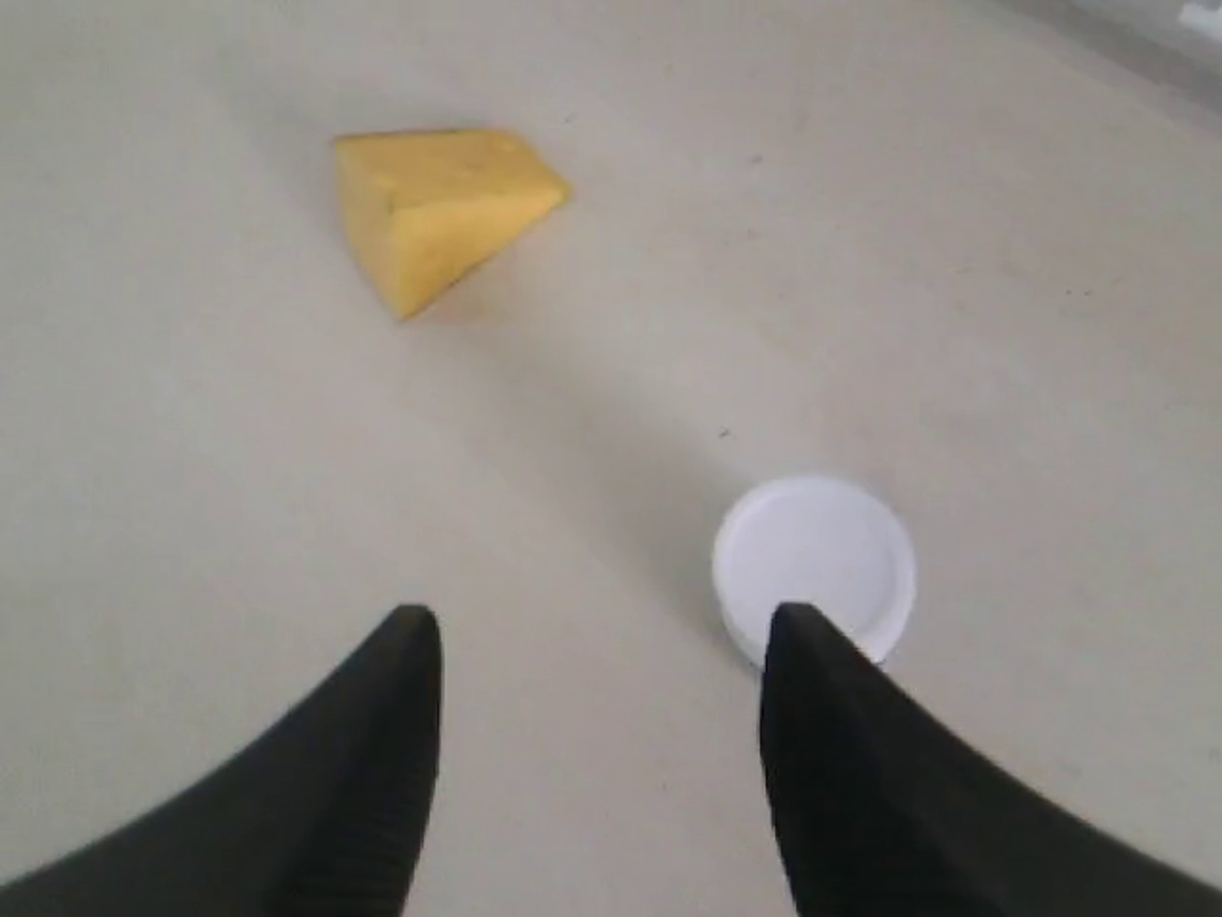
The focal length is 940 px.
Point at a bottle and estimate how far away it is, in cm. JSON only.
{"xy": [816, 558], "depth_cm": 18.0}
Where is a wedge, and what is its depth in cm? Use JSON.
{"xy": [443, 213], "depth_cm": 28.8}
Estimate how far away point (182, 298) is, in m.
0.33
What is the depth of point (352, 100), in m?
0.36
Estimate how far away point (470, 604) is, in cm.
26.3
